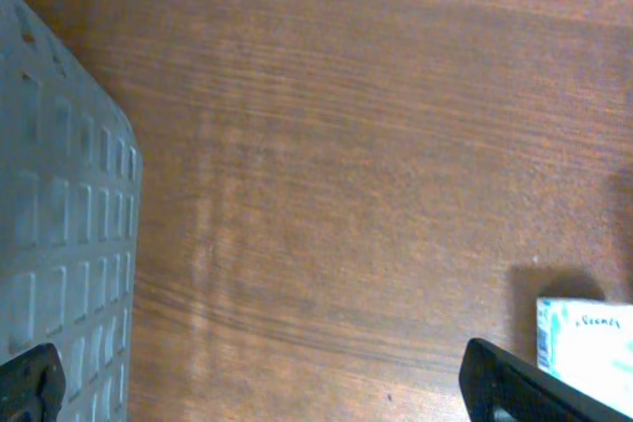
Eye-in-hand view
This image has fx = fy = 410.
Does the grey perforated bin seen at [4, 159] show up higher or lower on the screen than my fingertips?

higher

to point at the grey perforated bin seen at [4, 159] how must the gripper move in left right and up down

left: 9 cm / up: 3 cm

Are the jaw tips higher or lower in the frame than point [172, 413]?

higher

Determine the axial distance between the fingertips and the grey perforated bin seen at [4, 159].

roughly 6 cm

